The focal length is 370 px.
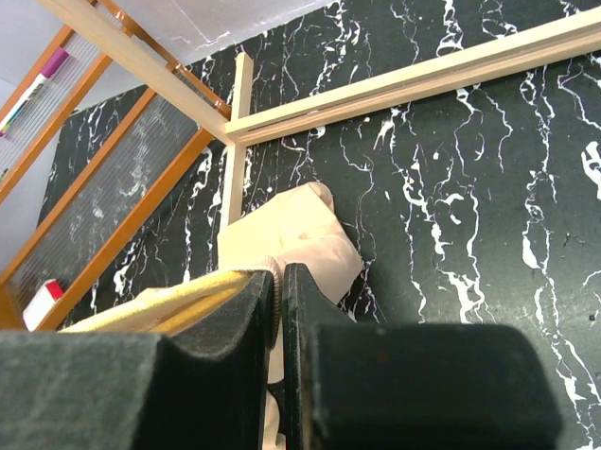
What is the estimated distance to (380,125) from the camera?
0.400m

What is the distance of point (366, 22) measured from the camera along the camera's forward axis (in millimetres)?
454

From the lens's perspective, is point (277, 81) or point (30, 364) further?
point (277, 81)

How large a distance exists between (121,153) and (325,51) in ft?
1.176

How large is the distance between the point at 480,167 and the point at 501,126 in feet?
0.145

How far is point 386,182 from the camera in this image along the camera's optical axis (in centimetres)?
37.6

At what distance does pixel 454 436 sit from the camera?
0.028m

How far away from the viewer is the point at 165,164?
1.797ft

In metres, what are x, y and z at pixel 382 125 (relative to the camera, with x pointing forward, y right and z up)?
(0.398, 0.088, 0.107)

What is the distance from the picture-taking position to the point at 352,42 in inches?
17.92

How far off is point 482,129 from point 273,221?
0.730 ft

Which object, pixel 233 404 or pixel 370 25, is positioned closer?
pixel 233 404

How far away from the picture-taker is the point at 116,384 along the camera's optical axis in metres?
0.031

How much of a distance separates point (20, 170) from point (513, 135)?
51.7 cm

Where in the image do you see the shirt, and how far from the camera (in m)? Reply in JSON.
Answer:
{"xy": [299, 233], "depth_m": 0.372}

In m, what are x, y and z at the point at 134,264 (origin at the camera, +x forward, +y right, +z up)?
(0.517, -0.231, -0.055)

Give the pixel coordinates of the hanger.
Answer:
(177,306)

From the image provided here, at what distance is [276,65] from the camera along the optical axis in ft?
1.657

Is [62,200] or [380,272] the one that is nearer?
[380,272]
